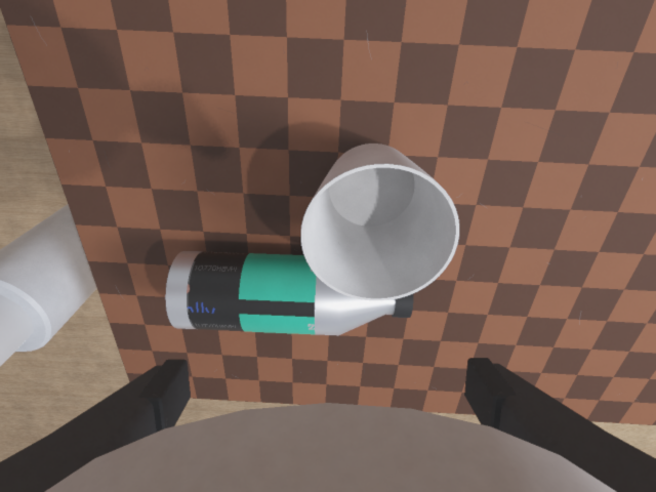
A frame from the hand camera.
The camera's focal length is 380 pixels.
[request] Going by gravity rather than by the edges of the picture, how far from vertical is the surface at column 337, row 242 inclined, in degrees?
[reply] 9 deg.
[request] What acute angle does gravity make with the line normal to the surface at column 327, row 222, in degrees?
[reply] 81 deg.
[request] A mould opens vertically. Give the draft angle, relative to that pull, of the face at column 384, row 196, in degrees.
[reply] 90 deg.
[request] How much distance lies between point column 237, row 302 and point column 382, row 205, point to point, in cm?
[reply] 13 cm.
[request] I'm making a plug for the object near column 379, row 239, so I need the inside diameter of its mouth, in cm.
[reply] 9 cm.
